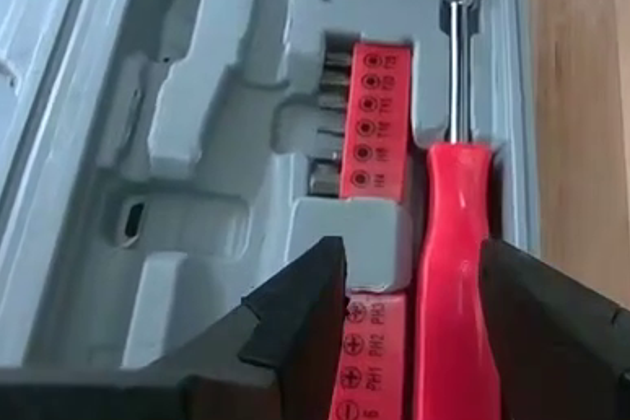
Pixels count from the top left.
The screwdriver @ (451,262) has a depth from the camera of 12.2cm.
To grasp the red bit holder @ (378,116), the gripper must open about 1.8cm.
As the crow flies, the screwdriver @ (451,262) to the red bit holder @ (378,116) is 4.4cm.
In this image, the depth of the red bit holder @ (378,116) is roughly 14.2cm.
